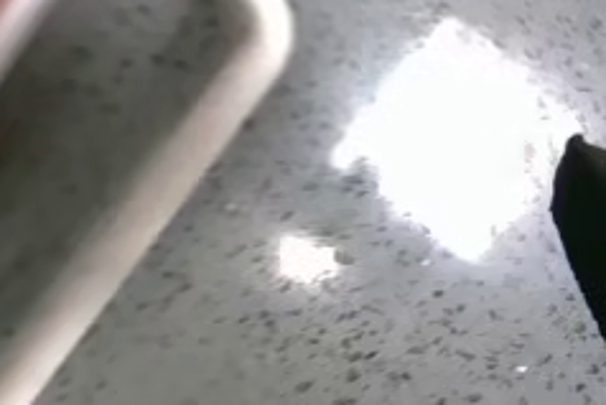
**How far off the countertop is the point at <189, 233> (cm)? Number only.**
0.0

